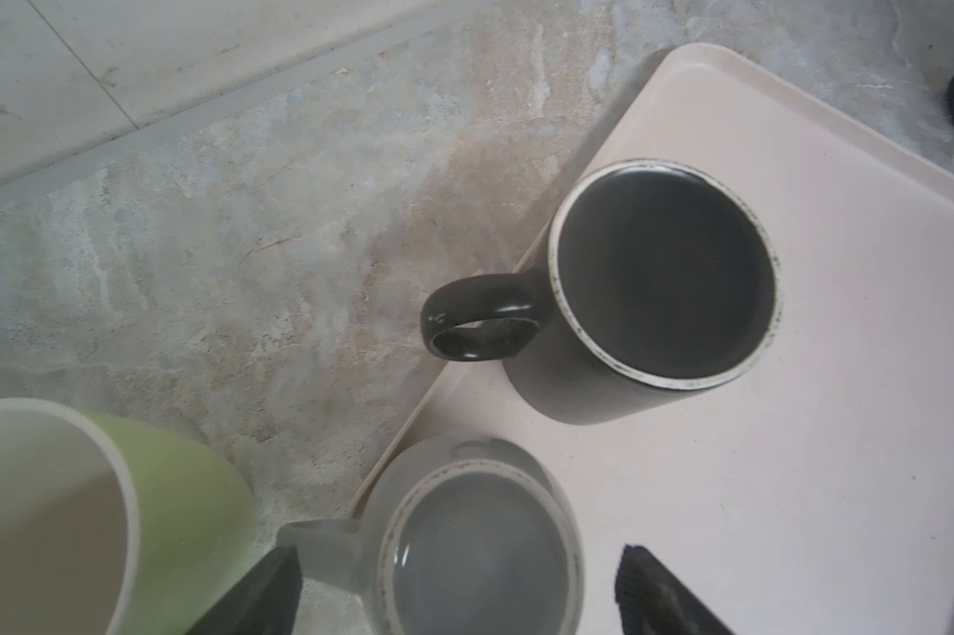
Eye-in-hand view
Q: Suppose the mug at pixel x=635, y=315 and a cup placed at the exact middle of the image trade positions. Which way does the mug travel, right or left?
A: left
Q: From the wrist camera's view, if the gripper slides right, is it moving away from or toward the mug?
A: toward
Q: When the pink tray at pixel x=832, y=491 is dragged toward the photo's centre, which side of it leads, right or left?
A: left
